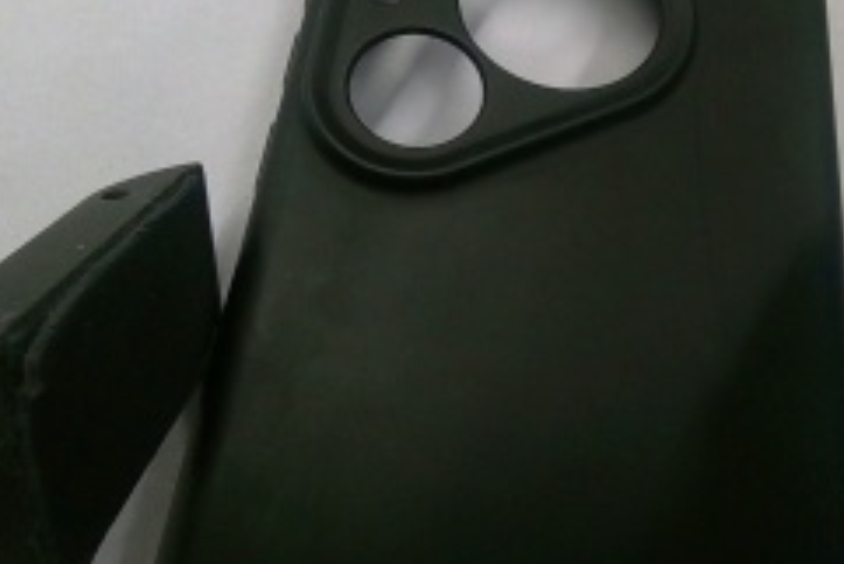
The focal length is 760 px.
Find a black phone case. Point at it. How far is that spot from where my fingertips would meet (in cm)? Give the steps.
Where the fingertips would meet: at (561, 199), depth ~ 11.2 cm
Black phone case: at (534, 383), depth ~ 8.8 cm
Ahead = object depth - fingertip depth = 8.8 - 11.2 = -2.4 cm
Right of the fingertips ~ -0.5 cm
Down from the fingertips ~ 2.1 cm
Straight-line distance = sqrt(ahead**2 + right**2 + down**2) = sqrt((-2.4)**2 + (-0.5)**2 + 2.1**2) = 3.2 cm
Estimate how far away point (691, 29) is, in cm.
10.8
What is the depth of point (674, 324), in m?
0.093
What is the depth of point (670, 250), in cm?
9.6
